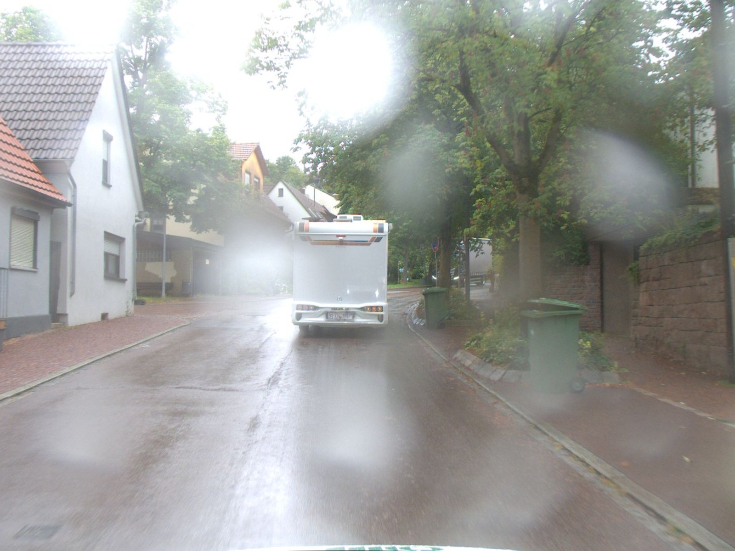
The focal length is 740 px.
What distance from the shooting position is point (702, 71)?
373 inches

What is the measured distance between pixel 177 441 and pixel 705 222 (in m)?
9.16

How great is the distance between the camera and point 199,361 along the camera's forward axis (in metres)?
12.2

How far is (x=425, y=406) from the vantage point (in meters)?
8.59

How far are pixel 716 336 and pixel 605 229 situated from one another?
28.1ft

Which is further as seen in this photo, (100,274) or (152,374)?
(100,274)

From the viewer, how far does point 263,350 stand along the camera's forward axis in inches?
566

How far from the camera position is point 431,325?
20.3 meters

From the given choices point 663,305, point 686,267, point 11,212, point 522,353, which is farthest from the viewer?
point 11,212

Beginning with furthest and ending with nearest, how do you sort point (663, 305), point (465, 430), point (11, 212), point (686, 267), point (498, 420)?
point (11, 212)
point (663, 305)
point (686, 267)
point (498, 420)
point (465, 430)

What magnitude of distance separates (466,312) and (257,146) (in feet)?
97.0

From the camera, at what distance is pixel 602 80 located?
34.1ft

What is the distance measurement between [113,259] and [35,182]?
21.1 feet

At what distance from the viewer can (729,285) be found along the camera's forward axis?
33.8 feet

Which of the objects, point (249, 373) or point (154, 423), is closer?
point (154, 423)

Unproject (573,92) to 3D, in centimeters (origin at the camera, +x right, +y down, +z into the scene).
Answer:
(293, -248, 1063)

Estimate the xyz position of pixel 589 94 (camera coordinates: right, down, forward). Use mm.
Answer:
(3436, -2666, 11571)

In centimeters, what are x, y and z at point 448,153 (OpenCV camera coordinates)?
(222, -321, 2054)

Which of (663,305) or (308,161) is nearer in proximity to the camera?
(663,305)

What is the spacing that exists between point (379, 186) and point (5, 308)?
14.3 meters

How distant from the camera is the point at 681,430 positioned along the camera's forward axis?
23.7ft

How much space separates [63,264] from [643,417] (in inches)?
535

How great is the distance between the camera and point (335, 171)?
70.3ft
